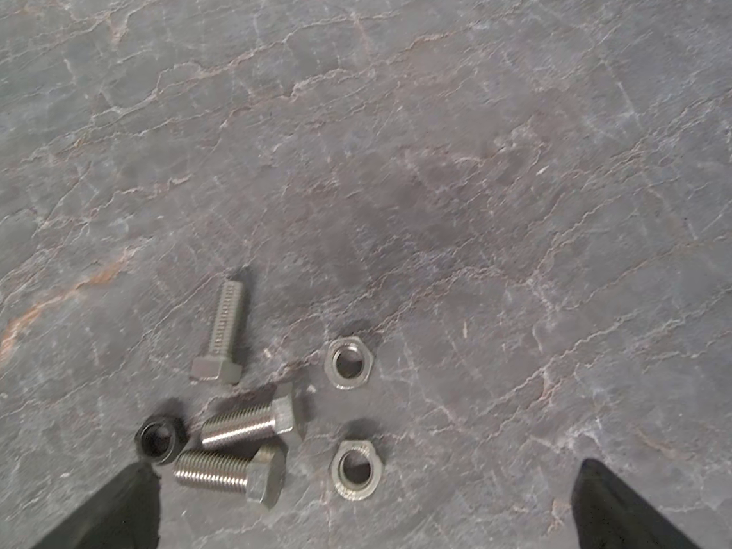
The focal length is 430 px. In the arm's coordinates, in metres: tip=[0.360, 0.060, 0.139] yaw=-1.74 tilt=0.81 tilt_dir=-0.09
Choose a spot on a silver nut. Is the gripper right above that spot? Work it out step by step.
Silver nut: at (355, 470)
Going straight down, the gripper lands at: (385, 445)
Error right in the image ≈ -0.015 m
Error up in the image ≈ -0.011 m
Image right, in the arm's axes = (cos(yaw), sin(yaw)) = (cos(-1.74), sin(-1.74)) = (-0.168, -0.986)
Image up, in the arm's axes = (-sin(yaw), cos(yaw)) = (0.986, -0.168)
Move = error right * image right + error up * image up = -0.015 * (-0.168, -0.986) + (-0.011) * (0.986, -0.168) = (-0.008, 0.017) m
Goal = tip + move = (0.360, 0.060) + (-0.008, 0.017) = (0.352, 0.077) m
Distance to move = sqrt((-0.008)^2 + 0.017^2) = 0.019 m
Lined up (within 0.02 m)? 0.019 < 0.02, so yes
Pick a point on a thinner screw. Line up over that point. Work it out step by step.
Thinner screw: at (220, 331)
Going straight down, the gripper lands at: (385, 445)
Error right in the image ≈ -0.083 m
Error up in the image ≈ 0.053 m
Image right, in the arm's axes = (cos(yaw), sin(yaw)) = (cos(-1.74), sin(-1.74)) = (-0.168, -0.986)
Image up, in the arm's axes = (-sin(yaw), cos(yaw)) = (0.986, -0.168)
Move = error right * image right + error up * image up = -0.083 * (-0.168, -0.986) + 0.053 * (0.986, -0.168) = (0.066, 0.073) m
Goal = tip + move = (0.360, 0.060) + (0.066, 0.073) = (0.426, 0.133) m
Distance to move = sqrt(0.066^2 + 0.073^2) = 0.098 m
Lined up already (within 0.02 m)? 0.098 >= 0.02, so no
